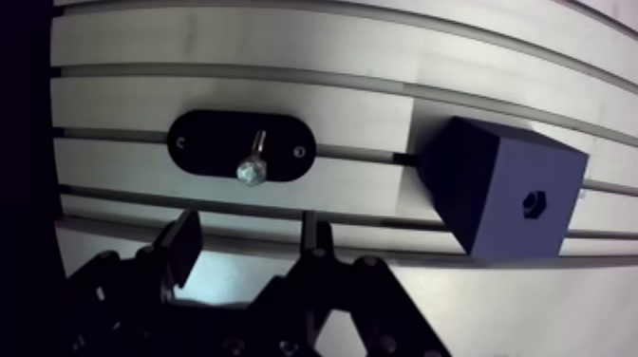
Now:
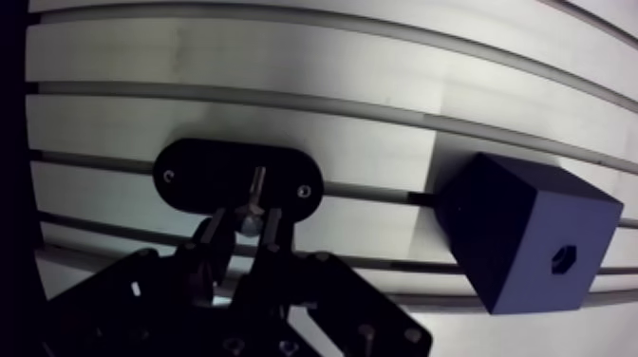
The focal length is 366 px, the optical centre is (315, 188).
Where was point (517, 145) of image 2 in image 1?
[491, 111]
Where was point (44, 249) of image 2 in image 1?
[63, 219]
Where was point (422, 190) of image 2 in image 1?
[404, 151]
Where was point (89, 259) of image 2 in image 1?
[105, 225]
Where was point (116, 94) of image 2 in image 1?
[133, 74]
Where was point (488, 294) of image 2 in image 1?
[466, 237]
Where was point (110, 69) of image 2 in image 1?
[128, 52]
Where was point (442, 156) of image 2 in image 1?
[421, 120]
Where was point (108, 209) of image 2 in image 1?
[125, 177]
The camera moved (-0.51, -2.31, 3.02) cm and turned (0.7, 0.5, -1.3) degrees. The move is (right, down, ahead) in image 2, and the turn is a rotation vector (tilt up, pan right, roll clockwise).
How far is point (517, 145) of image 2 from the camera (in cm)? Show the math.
In image 1: (491, 111)
Lens distortion: too large to triangulate
Depth ≈ 21.7 cm
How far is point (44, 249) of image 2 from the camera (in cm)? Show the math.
In image 1: (63, 219)
Lens distortion: too large to triangulate
Depth ≈ 23.0 cm
